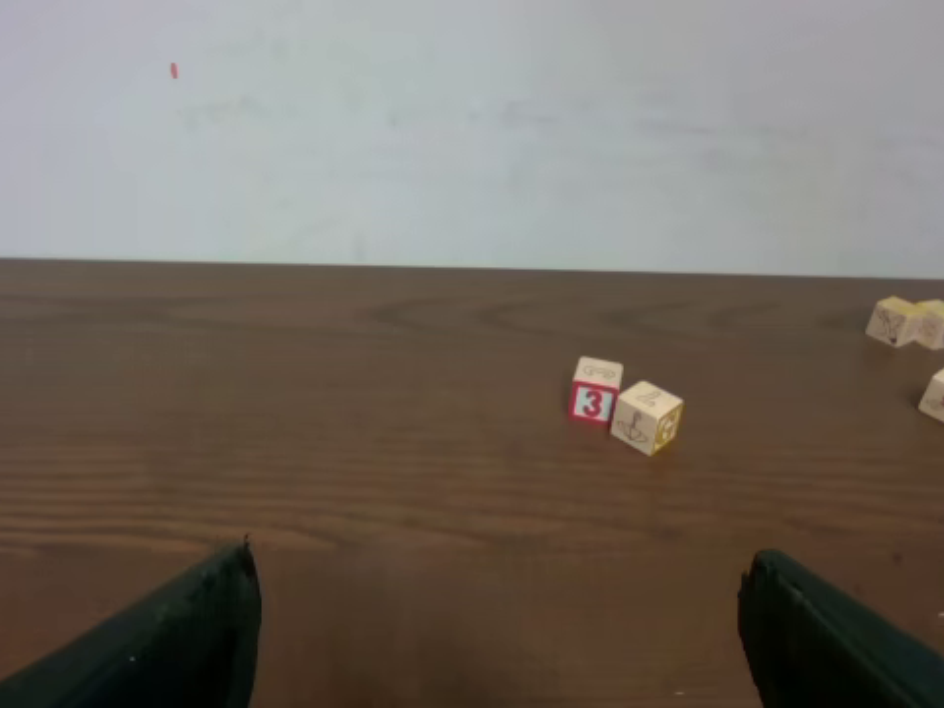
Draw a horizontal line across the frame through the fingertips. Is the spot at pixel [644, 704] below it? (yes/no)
Yes.

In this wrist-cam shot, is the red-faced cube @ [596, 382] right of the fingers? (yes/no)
Yes.

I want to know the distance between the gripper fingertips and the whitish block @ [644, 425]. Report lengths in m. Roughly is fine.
0.30

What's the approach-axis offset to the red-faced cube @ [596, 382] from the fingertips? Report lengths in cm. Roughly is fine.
28

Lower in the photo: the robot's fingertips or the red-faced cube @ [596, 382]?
The robot's fingertips.

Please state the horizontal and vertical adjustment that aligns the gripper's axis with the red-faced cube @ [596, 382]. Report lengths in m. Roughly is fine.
0.06 right and 0.12 down

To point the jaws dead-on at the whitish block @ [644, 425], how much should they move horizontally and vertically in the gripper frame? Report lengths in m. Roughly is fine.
0.09 right and 0.13 down

